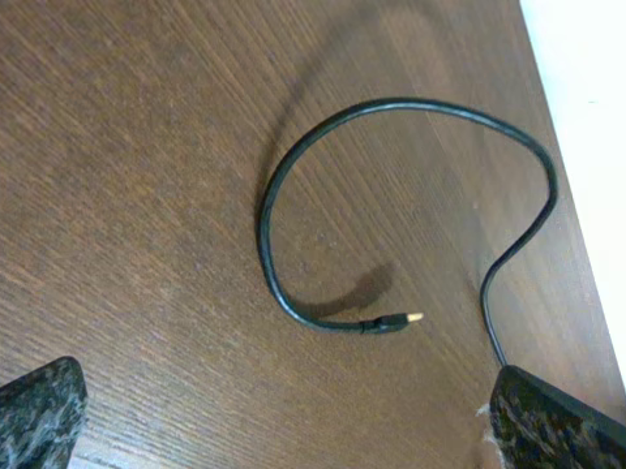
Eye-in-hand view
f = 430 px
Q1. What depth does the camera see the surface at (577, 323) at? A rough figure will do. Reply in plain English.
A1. The z-distance from the camera to the surface at (577, 323) is 53 centimetres.

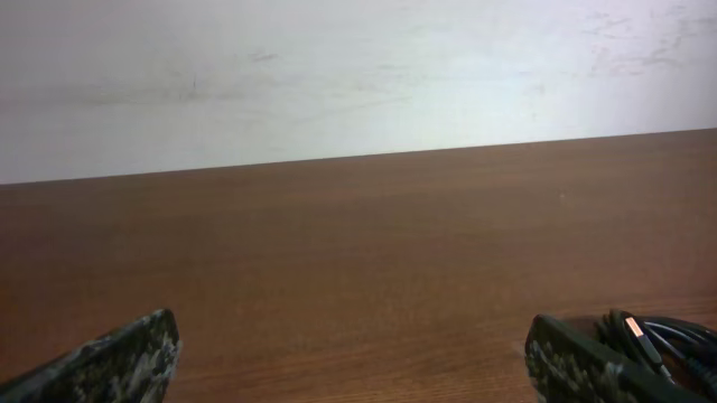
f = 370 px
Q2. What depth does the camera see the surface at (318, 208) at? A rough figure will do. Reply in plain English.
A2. The z-distance from the camera to the surface at (318, 208) is 48 centimetres.

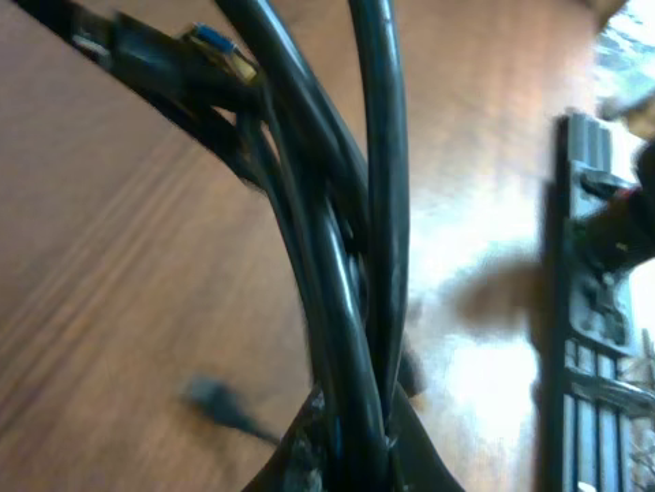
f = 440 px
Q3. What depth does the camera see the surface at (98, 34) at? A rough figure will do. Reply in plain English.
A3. The z-distance from the camera to the surface at (98, 34) is 10 centimetres.

